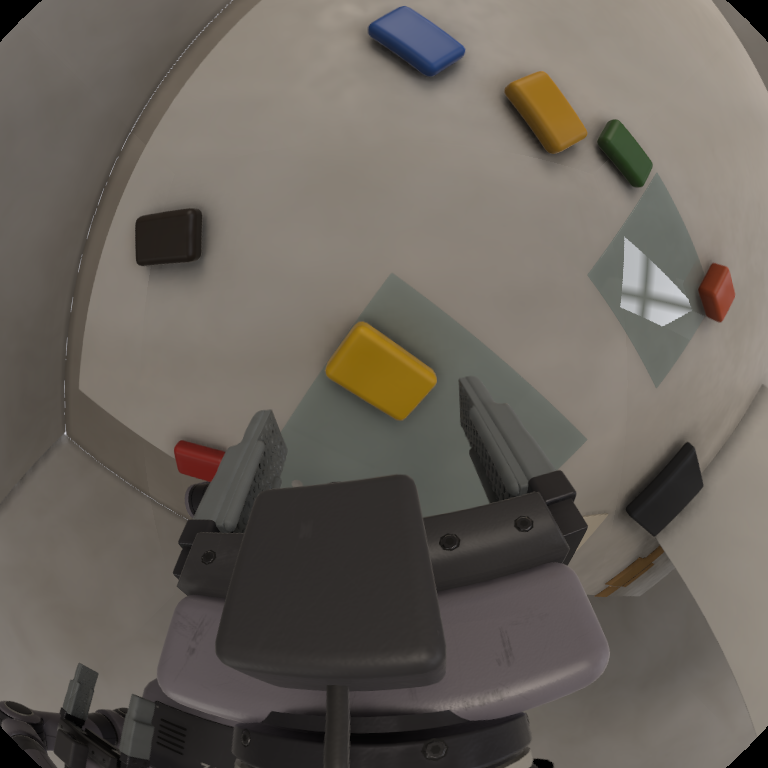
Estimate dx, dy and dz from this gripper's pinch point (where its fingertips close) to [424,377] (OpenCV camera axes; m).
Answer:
(0.036, -0.021, 0.053)

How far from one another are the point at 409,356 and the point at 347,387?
0.047 metres

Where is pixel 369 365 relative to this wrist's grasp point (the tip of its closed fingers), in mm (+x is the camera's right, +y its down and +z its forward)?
(-1, -29, 47)

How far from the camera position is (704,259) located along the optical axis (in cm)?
18.7

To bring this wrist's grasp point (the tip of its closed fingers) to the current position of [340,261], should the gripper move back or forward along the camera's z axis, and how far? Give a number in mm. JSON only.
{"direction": "forward", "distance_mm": 34}

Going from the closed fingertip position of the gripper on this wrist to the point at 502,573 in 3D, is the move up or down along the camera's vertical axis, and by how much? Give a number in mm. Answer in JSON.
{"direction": "down", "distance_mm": 22}

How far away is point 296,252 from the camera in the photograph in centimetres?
18.6

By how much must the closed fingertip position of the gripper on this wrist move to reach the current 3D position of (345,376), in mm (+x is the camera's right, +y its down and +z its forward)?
(-17, -22, 49)

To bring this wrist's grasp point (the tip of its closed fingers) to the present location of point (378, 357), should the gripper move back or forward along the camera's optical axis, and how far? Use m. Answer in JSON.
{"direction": "forward", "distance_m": 0.044}

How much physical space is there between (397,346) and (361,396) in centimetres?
4.3

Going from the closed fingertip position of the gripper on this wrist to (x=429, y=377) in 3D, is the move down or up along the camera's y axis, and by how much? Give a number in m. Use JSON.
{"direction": "up", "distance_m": 0.021}

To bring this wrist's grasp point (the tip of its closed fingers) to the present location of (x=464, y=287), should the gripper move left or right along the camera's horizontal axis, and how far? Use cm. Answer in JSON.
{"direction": "right", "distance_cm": 6.4}

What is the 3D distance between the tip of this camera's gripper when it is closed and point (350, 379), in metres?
0.056

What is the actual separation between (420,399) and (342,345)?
67 millimetres

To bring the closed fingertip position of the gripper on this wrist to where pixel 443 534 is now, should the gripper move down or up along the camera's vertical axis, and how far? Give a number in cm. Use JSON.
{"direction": "down", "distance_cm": 1.7}

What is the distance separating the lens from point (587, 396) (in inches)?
9.90

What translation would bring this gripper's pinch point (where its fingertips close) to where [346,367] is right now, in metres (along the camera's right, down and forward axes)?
(-0.016, -0.028, 0.046)

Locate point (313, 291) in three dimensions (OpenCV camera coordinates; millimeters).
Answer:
(-47, -62, 199)

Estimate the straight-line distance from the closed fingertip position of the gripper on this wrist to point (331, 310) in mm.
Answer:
87

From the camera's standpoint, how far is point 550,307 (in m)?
0.211
